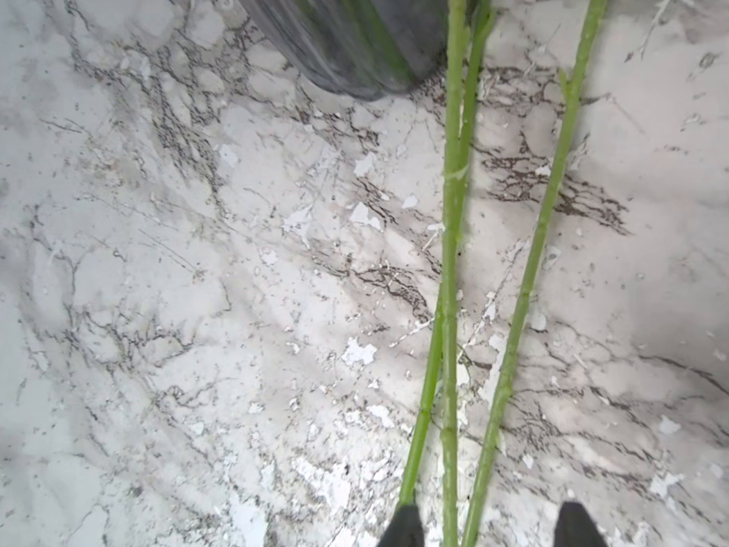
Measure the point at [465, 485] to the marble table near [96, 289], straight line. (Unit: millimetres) My estimate is 228 millimetres.
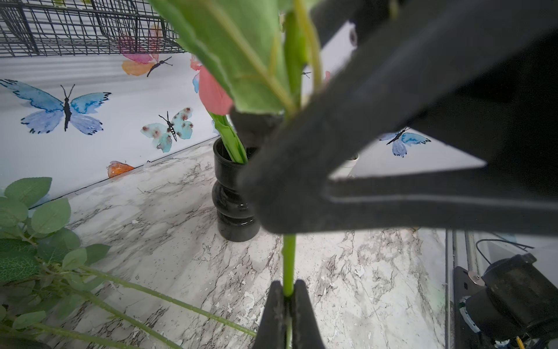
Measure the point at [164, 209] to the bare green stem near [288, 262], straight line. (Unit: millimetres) My estimate is 426 millimetres.
